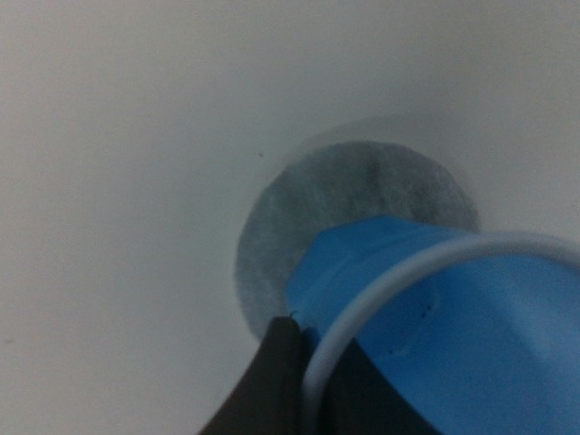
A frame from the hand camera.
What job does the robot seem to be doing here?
It seems to be placing a blue cup-like object on a round grey mat, or picking it up from there.
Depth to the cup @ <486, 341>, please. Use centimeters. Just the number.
19.0
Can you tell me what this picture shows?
A blurry close-up shows a blue, cup-like object with a pale rim, held by dark gripper fingers over a round mottled-grey mat on a pale surface.
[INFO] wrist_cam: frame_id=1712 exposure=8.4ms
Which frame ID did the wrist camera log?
The logged frame ID is 1712.
